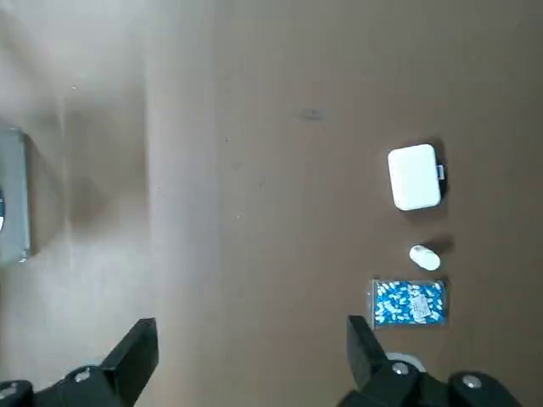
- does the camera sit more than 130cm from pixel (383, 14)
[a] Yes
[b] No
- b
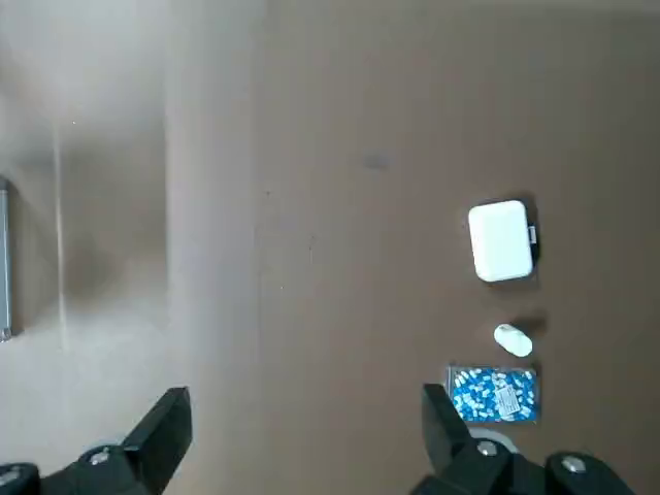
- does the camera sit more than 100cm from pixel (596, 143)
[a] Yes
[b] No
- b
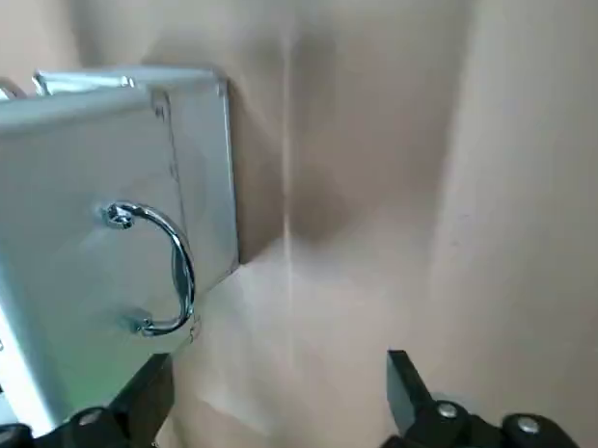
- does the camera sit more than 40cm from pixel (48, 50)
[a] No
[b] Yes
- b
